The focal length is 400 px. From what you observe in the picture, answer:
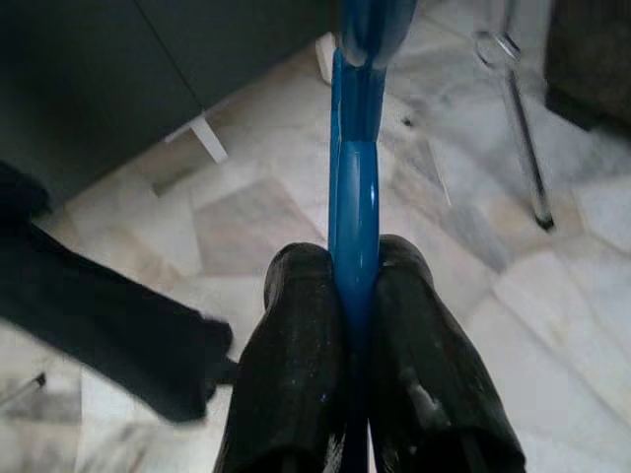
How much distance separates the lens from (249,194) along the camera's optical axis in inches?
38.89

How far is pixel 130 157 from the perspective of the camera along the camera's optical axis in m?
0.84

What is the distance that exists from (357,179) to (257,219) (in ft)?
2.89

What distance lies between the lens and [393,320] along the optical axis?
0.07 metres

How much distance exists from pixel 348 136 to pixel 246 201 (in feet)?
3.01

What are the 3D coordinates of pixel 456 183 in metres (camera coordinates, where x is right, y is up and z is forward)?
(0.302, 0.116, 0.886)

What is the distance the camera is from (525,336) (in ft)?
2.32

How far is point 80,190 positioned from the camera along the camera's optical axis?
0.84 m

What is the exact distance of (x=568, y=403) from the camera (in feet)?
2.11

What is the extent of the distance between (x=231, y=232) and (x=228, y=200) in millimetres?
93

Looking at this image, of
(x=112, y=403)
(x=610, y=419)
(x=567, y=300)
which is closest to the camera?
(x=610, y=419)

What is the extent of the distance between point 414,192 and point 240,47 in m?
0.48

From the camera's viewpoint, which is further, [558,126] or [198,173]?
[198,173]

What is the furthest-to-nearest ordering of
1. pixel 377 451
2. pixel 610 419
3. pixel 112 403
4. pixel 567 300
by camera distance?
pixel 112 403 > pixel 567 300 > pixel 610 419 > pixel 377 451

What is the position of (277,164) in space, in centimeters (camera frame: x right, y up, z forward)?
(-10.6, 18.2, 101.4)

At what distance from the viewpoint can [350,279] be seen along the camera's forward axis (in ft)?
0.26

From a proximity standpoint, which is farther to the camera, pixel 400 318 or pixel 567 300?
pixel 567 300

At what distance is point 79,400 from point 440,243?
0.83 metres

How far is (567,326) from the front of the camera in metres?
0.70

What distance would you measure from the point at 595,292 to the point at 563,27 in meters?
0.51

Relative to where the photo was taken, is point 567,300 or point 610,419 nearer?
point 610,419

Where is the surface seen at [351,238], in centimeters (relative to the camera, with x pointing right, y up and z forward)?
(0.6, 0.0, 8.0)

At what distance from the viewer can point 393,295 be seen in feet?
0.23
